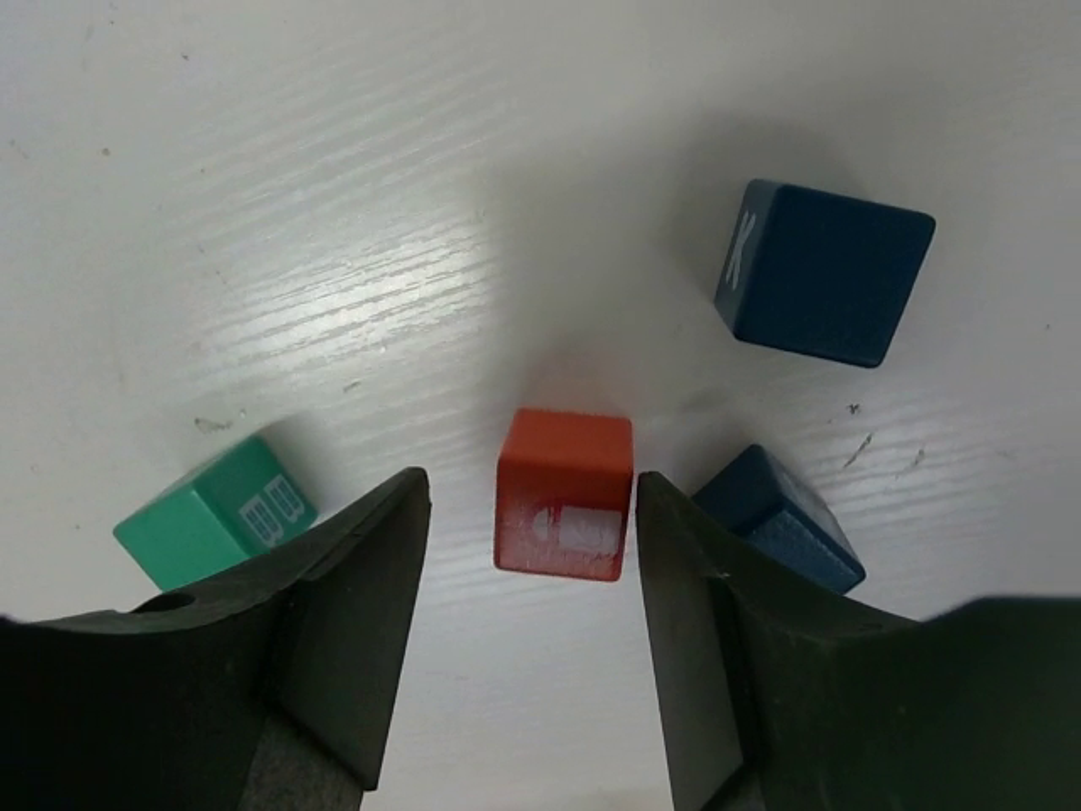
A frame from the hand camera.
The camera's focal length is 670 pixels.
If a cursor moved straight across the picture from right to left, would it pass the dark blue cube @ [820, 266] before the gripped red cube @ [564, 473]?
A: no
B: yes
B
With pixel x increasing to the right, is the dark blue cube @ [820, 266]'s x-coordinate minus the image centre's x negative or positive?
A: positive
B: negative
A
Taking the top-left corner as the origin, which would have the minimum y pixel coordinate, the dark blue cube @ [820, 266] or the gripped red cube @ [564, 473]?
A: the dark blue cube
B: the gripped red cube
A
Suppose the photo is turned upside down. Does the gripped red cube @ [564, 473] end up nearer the top than the dark blue cube @ [820, 266]?
A: no
B: yes
B
